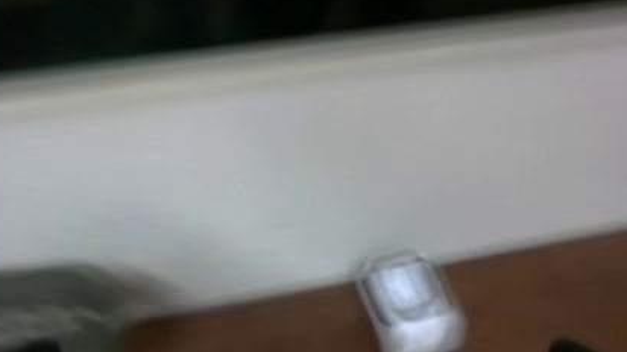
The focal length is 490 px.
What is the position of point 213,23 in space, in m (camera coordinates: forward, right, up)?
(0.589, -0.120, 0.182)

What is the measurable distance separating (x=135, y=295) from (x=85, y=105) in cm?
30.7

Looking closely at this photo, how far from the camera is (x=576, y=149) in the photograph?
29.07 inches

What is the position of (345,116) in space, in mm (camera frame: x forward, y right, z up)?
(620, 39, 74)

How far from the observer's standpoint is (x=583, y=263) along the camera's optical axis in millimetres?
812

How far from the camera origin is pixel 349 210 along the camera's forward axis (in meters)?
0.71

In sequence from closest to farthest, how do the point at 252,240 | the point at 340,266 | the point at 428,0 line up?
the point at 428,0, the point at 252,240, the point at 340,266

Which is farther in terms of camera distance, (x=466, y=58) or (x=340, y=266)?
(x=340, y=266)

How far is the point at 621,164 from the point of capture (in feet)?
2.55

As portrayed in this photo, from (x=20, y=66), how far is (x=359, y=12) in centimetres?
40.8

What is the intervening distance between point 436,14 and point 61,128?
0.48 m

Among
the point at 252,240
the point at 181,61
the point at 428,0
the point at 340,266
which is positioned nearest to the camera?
the point at 181,61

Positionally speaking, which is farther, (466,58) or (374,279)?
(374,279)

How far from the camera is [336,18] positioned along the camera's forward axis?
2.023 feet

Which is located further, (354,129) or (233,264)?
(233,264)

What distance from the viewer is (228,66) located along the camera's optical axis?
56.6 centimetres

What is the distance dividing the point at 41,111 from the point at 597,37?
67.6 cm

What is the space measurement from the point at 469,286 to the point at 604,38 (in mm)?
396

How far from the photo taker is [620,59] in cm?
66.5

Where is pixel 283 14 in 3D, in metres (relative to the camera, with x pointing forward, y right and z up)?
(0.601, -0.037, 0.195)

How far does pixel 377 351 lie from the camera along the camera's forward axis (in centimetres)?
69.5

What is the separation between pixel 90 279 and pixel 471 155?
0.55 meters

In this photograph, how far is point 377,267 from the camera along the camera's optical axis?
720 millimetres
